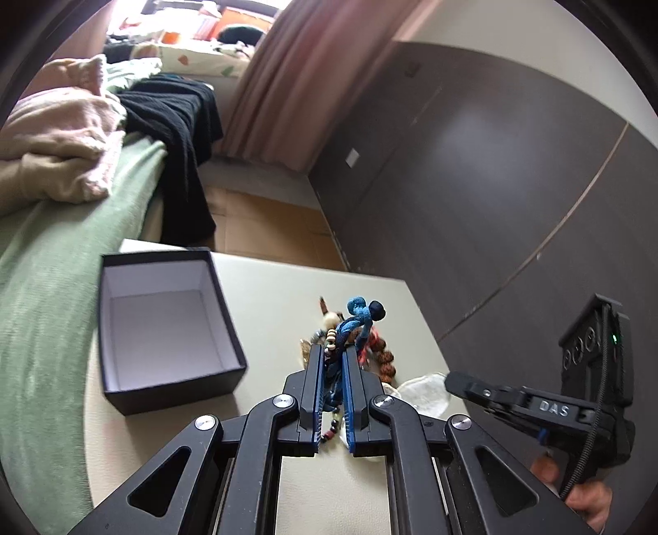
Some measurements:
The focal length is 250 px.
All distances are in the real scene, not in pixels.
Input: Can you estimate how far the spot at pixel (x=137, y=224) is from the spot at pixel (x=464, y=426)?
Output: 17.6 inches
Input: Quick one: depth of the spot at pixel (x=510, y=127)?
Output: 20.2 inches
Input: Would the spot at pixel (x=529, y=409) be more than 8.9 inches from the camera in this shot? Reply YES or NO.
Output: NO
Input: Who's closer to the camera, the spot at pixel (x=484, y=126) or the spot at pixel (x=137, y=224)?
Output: The spot at pixel (x=137, y=224)
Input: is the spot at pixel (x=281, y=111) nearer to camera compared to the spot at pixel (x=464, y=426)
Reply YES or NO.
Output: NO
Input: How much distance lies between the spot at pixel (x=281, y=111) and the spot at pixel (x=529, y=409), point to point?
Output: 61.0 inches
